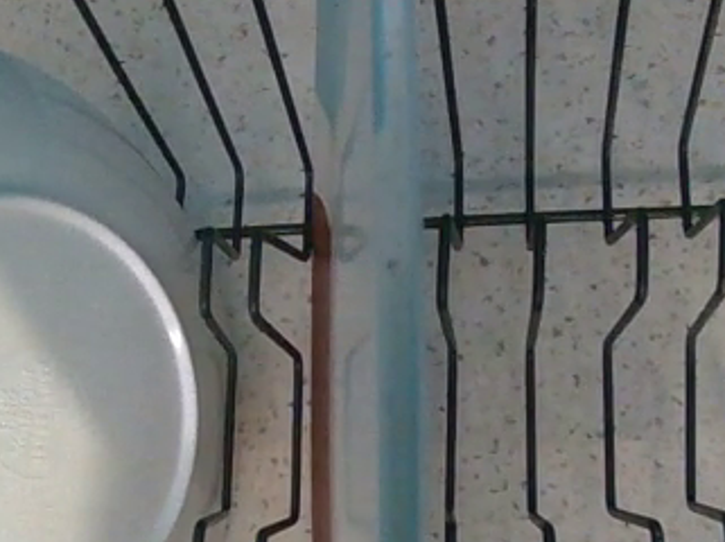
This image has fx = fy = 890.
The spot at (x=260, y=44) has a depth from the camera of 0.356 m.
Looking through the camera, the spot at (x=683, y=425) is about 0.296 m away.
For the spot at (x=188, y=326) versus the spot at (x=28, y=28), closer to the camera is the spot at (x=188, y=326).
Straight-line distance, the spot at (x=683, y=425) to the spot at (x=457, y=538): 0.087 m.
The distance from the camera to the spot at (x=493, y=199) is 0.326 m.
